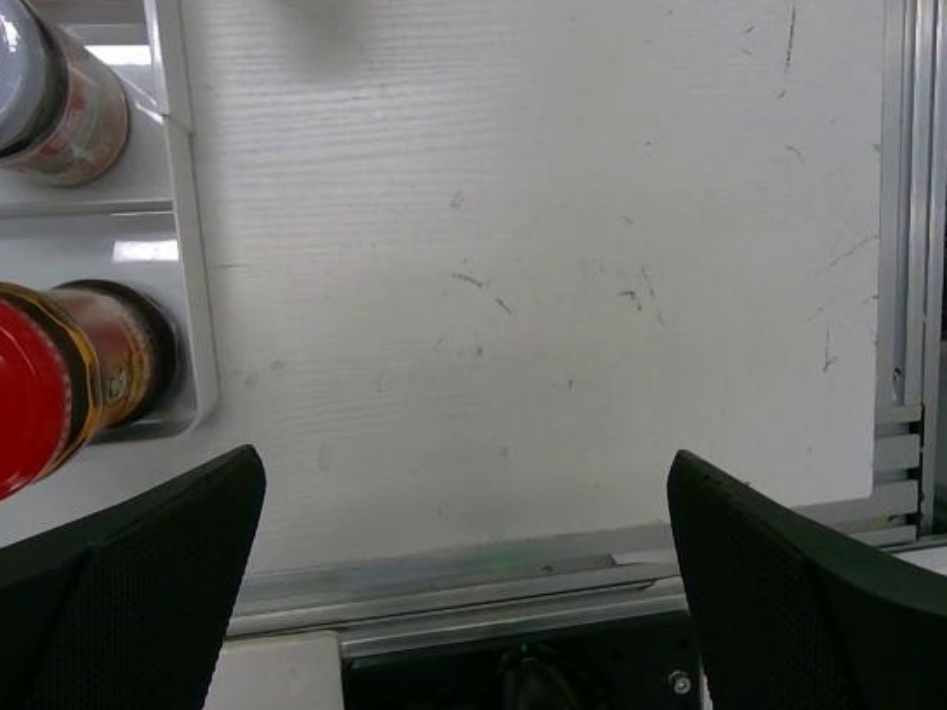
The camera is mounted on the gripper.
Is the red cap @ (2, 384) sitting left or right of the fingertips? Left, no doubt.
